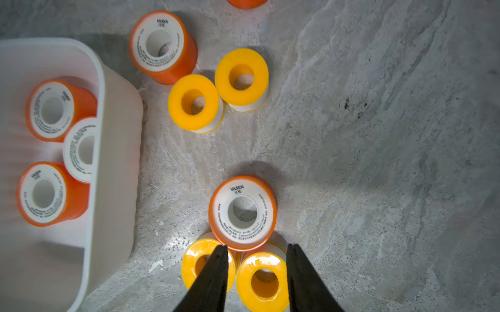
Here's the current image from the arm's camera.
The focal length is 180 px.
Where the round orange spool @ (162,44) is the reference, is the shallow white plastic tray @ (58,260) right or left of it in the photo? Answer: left
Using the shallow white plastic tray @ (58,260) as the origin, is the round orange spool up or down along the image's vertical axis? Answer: up
